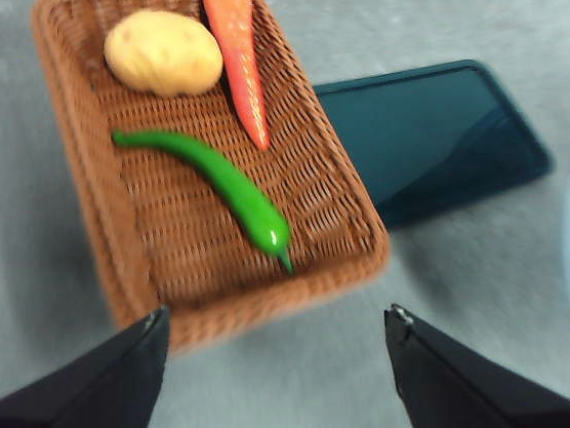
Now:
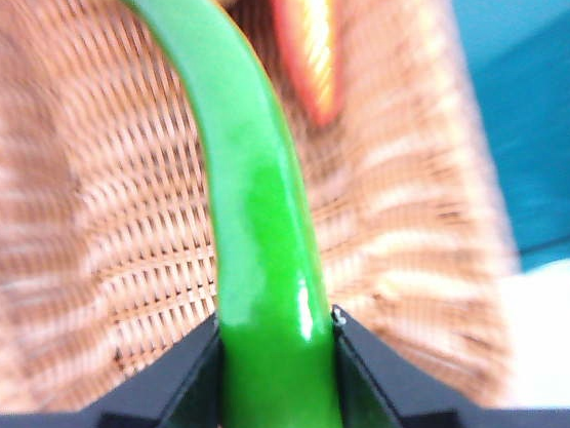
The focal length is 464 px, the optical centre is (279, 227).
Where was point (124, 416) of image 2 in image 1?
on the gripper
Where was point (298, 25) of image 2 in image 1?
[247, 93]
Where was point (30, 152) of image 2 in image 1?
[100, 152]
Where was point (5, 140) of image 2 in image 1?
[91, 140]
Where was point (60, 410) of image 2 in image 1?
on the gripper
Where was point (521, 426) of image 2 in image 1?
on the gripper
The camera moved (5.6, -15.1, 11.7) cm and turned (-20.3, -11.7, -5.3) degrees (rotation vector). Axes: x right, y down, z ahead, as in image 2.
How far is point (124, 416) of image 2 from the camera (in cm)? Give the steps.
Match in image 1: it moves with the camera, so can't triangulate
Depth by eye ≈ 7.4 cm
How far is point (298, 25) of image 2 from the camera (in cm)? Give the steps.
Match in image 1: (247, 93)
Lens distortion: small
Corrected for the turn = (247, 93) rotated by (20.3, 11.7, 5.3) degrees = (370, -117)
Parallax in y = -117 - 25 = -142 px
Pixels from centre = -117 - 227 = -344 px
Depth = (focal length · move down - pixels from centre · move ahead) / parallax = (464 · (-15.1) - (-344) · 11.7) / (-142) = (-7006.4 - (-4024.8)) / (-142) = -2981.6 / (-142) = 21.0 cm
